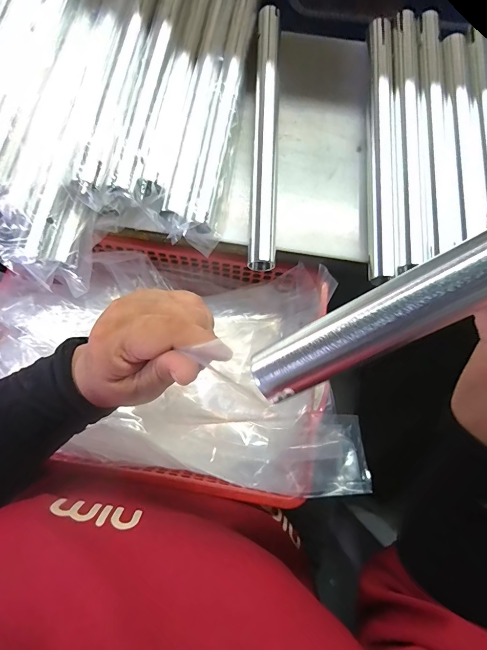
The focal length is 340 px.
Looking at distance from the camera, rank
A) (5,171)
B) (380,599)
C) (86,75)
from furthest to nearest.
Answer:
(86,75)
(5,171)
(380,599)

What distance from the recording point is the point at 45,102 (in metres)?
0.346

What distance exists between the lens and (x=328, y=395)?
35.4cm

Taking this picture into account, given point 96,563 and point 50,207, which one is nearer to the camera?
point 96,563

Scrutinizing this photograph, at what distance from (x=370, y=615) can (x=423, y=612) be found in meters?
0.037

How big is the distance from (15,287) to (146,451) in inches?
8.95

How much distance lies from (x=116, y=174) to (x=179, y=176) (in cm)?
6.5

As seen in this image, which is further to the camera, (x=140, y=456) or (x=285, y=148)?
(x=285, y=148)

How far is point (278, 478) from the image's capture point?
340mm

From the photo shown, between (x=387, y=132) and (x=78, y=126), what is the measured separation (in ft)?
1.094

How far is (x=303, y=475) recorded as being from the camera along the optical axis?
13.20 inches

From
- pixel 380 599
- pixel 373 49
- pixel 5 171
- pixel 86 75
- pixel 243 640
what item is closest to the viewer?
pixel 243 640

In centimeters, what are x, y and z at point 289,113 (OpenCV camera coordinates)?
(5.6, -25.7, 41.5)

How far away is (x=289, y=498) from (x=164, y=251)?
0.304 metres

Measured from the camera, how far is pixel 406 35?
40.8cm

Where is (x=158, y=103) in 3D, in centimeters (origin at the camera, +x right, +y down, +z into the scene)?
(-9.3, -24.2, 37.4)

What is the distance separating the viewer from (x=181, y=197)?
36.4 cm

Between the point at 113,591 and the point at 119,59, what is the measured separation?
47.2 centimetres

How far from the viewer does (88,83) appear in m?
0.356

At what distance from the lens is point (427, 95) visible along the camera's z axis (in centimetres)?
39.3

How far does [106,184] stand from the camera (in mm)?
340

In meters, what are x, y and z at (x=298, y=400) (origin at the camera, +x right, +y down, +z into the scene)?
(0.058, 0.079, 0.358)

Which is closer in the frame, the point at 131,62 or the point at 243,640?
the point at 243,640
